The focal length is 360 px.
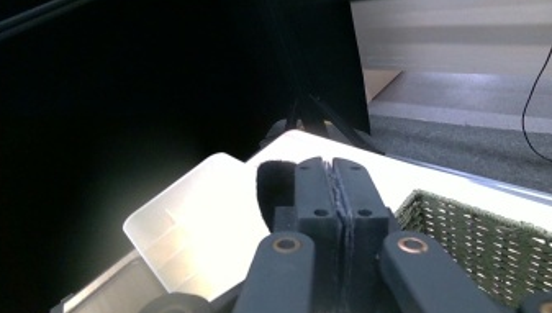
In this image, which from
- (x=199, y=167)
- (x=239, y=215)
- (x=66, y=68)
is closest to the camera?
(x=239, y=215)

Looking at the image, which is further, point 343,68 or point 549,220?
point 343,68

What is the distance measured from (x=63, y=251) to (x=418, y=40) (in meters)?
1.622

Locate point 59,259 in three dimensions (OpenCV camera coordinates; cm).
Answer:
(-77.5, 37.2, 130.7)

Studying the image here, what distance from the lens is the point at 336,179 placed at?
4.24 inches

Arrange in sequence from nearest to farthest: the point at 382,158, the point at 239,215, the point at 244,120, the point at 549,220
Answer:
the point at 549,220 < the point at 239,215 < the point at 382,158 < the point at 244,120

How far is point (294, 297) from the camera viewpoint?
0.183ft

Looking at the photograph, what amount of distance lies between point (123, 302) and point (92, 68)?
0.949 meters

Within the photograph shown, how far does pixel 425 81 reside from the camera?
195.9 centimetres

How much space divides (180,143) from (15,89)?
56.6cm

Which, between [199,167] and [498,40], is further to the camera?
[498,40]

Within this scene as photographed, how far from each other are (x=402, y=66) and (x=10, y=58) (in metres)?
1.483

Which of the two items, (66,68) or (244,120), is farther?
(244,120)

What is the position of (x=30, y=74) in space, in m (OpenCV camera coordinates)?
(-0.748, -0.250, 1.128)

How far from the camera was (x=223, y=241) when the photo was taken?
0.496 meters

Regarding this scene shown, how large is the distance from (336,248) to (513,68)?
1.524 meters

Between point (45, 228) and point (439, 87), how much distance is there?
187.3 centimetres

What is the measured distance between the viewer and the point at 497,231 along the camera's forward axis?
28.1 cm

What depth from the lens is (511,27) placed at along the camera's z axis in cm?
120.2

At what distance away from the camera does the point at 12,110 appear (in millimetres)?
1119

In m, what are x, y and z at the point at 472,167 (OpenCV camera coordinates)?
(0.762, 0.044, 1.333)

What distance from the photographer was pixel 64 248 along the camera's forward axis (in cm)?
130.8

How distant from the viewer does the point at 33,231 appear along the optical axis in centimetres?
122.9
